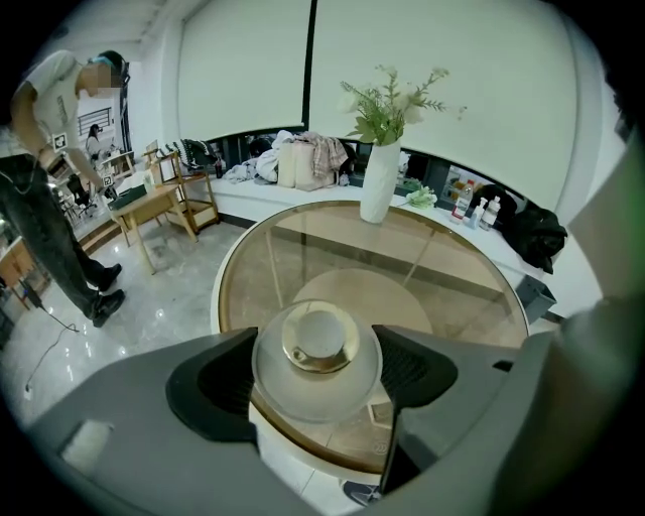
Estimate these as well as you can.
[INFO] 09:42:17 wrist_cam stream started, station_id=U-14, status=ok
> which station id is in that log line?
Station U-14
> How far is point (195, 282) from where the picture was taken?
approximately 752 millimeters
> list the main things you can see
A round glass table, a white vase with flowers, a translucent round object in the gripper, a pile of clothes, some bottles, a black bag, a small wooden table, a wooden chair and a person.
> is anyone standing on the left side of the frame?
Yes, there's a person standing on the left.
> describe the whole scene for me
A gripper is over a round glass-topped table in a bright room, with a translucent round object between its jaws. Behind the table is a white ledge with clothes, bottles and a black bag, below large pale blinds. On the left someone stands near a small wooden table on a shiny floor.
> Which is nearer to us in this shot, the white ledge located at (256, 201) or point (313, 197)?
point (313, 197)
